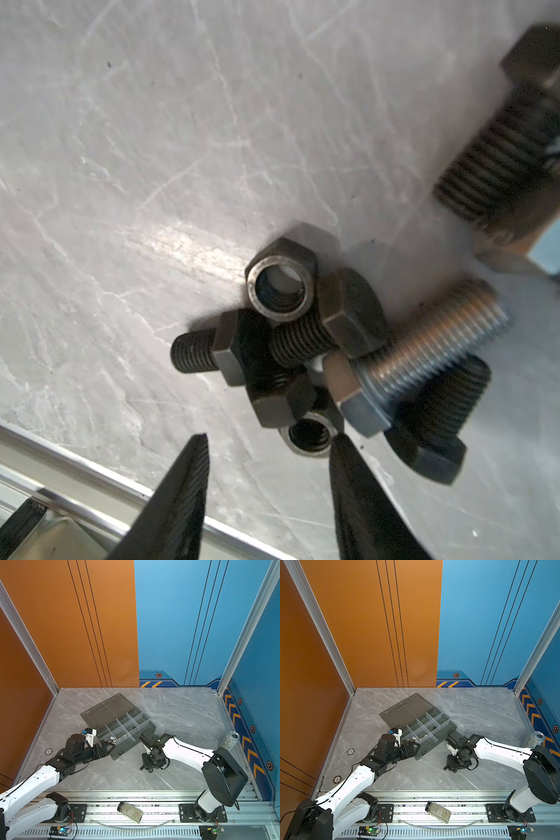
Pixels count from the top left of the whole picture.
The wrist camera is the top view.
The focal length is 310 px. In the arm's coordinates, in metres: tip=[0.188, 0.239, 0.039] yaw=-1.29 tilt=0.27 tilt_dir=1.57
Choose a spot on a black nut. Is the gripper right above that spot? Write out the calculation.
Black nut: pixel (308, 437)
Going straight down, the gripper lands at: (272, 430)
Offset right in the image ≈ 0.011 m
Offset up in the image ≈ -0.012 m
Image right, in the arm's axes = (cos(yaw), sin(yaw)) = (cos(-1.29), sin(-1.29)) = (0.277, -0.961)
Image up, in the arm's axes = (-sin(yaw), cos(yaw)) = (0.961, 0.277)
Move = offset right × image right + offset up × image up = 0.011 × (0.277, -0.961) + (-0.012) × (0.961, 0.277) = (-0.008, -0.014) m
Target = tip + move = (0.188, 0.239) + (-0.008, -0.014) = (0.180, 0.225) m
Length of the move = √((-0.008)² + (-0.014)²) = 0.016 m
Lined up (within 0.02 m)? 0.016 < 0.02, so yes
